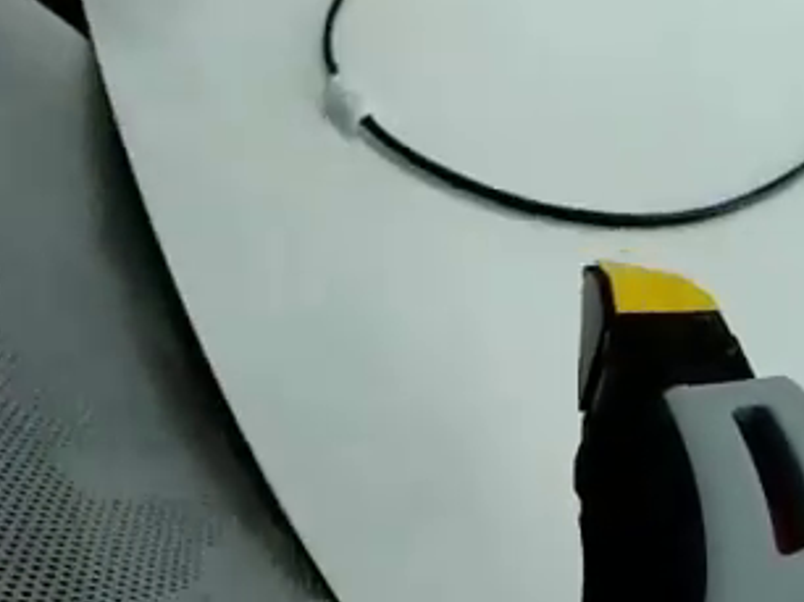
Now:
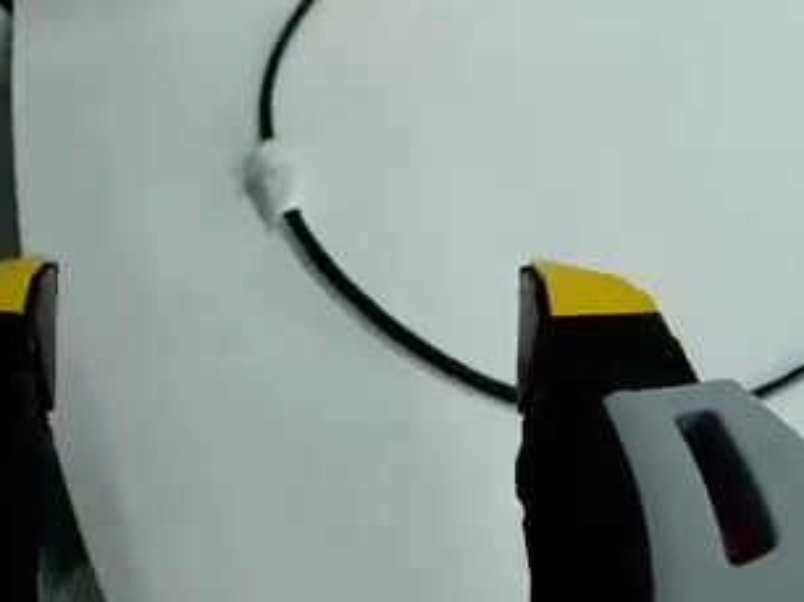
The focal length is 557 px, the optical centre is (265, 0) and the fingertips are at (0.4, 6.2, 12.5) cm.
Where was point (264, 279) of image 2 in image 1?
[350, 172]
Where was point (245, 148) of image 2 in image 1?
[319, 85]
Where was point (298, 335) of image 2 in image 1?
[389, 204]
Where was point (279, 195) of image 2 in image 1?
[354, 110]
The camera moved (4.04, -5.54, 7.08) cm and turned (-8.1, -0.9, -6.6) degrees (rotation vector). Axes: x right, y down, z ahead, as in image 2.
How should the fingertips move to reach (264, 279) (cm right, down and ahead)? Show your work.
Match in image 1: (350, 172)
Lens distortion: too large to triangulate
Estimated depth ≈ 20.0 cm
Right of the camera ≈ -0.1 cm
Down from the camera ≈ 11.0 cm
Offset = (right, down, depth) - fingertips = (-0.1, 11.0, 20.0) - (0.4, 6.2, 12.5) = (-0.5, 4.8, 7.5) cm
Between the fingers? no
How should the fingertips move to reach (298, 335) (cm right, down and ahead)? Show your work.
Match in image 1: (389, 204)
Lens distortion: too large to triangulate
Estimated depth ≈ 18.1 cm
Right of the camera ≈ 1.2 cm
Down from the camera ≈ 12.5 cm
Offset = (right, down, depth) - fingertips = (1.2, 12.5, 18.1) - (0.4, 6.2, 12.5) = (0.8, 6.3, 5.6) cm
Between the fingers? no
